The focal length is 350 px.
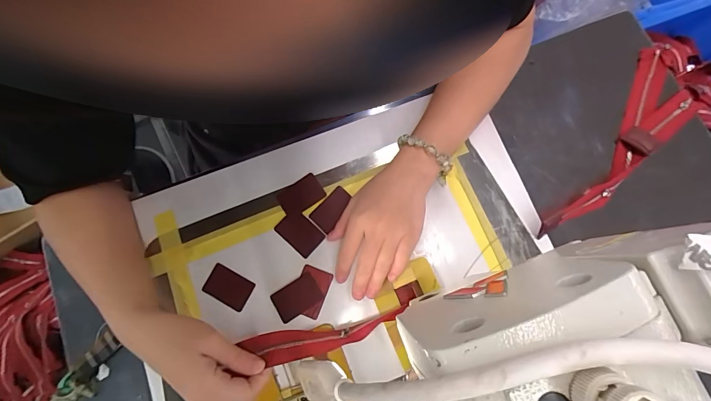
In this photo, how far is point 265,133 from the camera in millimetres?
561

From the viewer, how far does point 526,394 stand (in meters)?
0.124

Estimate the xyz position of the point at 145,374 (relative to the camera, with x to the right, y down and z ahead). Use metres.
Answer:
(-0.230, 0.191, 0.380)

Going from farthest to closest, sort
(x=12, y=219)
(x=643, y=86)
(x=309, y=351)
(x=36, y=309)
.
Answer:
(x=12, y=219), (x=36, y=309), (x=643, y=86), (x=309, y=351)

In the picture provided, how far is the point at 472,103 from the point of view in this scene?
14.78 inches

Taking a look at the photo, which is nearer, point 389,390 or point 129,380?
point 389,390

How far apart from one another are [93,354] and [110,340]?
0.022 m

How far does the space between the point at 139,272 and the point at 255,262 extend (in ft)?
0.382

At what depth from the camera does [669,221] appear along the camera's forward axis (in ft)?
1.240

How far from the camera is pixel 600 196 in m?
0.388

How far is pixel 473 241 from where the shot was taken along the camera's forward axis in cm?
39.0

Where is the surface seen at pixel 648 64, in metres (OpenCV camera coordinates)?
(0.358, -0.166, 0.424)

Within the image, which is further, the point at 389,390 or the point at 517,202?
the point at 517,202

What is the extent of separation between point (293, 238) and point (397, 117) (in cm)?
19.4

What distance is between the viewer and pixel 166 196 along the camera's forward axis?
415 millimetres

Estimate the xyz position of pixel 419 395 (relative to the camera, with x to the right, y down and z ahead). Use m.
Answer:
(0.024, 0.073, 0.130)

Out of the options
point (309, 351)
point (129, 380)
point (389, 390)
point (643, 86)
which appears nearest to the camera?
point (389, 390)

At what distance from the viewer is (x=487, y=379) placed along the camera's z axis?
120 mm

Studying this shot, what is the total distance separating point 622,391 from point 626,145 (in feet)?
1.317

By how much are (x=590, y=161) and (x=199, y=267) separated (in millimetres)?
473

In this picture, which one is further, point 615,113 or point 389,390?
point 615,113

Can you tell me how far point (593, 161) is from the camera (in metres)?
0.410

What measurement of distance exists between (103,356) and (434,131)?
17.30 inches
